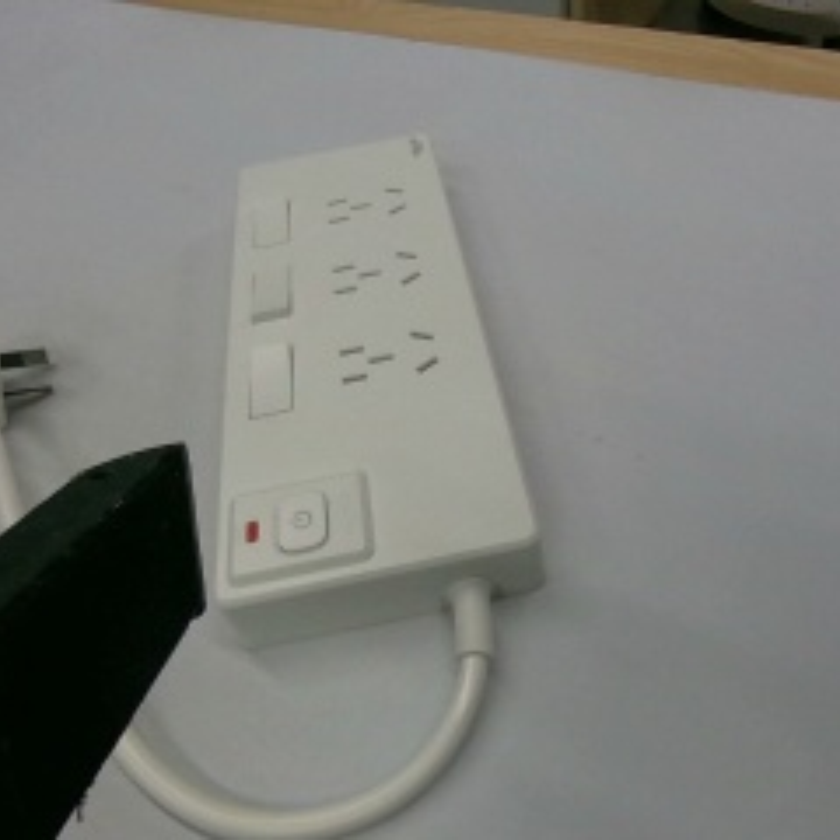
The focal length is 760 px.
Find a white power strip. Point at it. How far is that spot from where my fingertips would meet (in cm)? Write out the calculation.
Where the fingertips would meet: at (534, 463), depth ≈ 11.2 cm
White power strip: at (376, 505), depth ≈ 20.6 cm
Forward = object depth − fingertip depth = 20.6 − 11.2 = 9.4 cm
Right of the fingertips ≈ -3.5 cm
Down from the fingertips ≈ 1.7 cm
Straight-line distance = √(forward² + right² + down²) = √(9.4² + (-3.5)² + 1.7²) = 10.2 cm
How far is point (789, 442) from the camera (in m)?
0.236
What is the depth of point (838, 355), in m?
0.257
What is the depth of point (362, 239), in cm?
28.5
